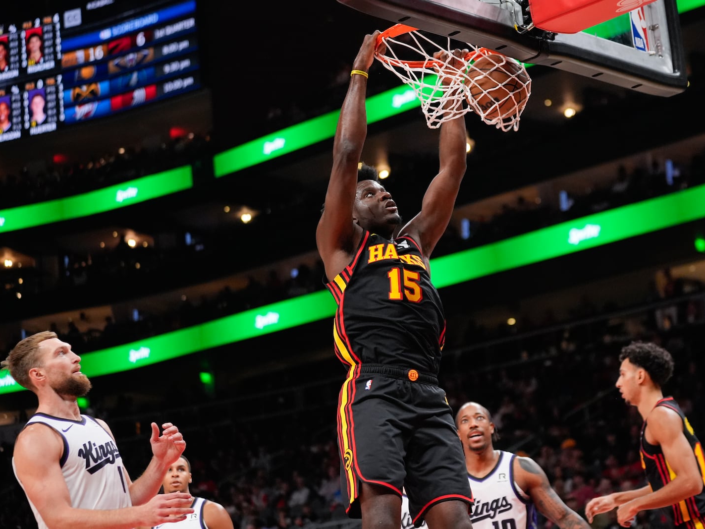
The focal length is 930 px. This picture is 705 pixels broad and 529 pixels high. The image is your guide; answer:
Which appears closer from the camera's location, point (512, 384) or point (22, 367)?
point (22, 367)

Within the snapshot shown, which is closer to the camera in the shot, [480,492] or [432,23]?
[432,23]

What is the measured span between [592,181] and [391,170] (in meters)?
5.36

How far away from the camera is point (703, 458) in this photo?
17.8 feet

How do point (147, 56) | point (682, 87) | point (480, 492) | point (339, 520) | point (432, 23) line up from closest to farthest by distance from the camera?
point (432, 23)
point (682, 87)
point (480, 492)
point (339, 520)
point (147, 56)

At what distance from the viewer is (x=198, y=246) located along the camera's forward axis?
2632cm

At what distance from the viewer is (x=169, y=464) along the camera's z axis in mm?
4640

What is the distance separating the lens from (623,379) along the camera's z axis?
585 centimetres

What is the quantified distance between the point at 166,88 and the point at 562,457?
14.3 m

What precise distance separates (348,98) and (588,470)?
1055cm

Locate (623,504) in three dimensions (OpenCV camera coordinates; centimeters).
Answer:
(152, 135, 521)

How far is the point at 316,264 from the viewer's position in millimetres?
24622

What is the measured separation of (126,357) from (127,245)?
440 centimetres

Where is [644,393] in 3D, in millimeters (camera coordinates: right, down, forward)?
(1834, 811, 5792)

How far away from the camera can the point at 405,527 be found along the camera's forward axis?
20.5 ft

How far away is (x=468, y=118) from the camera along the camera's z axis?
2072 cm

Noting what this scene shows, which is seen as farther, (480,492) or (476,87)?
(480,492)

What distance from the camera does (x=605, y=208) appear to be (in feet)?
62.6

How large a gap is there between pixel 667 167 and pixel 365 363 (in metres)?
19.5

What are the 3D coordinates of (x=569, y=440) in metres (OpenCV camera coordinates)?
(3.46, 2.79, 14.69)

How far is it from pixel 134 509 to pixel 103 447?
62 centimetres

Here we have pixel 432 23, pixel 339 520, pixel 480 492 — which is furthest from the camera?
pixel 339 520

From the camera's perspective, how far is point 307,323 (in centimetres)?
2287
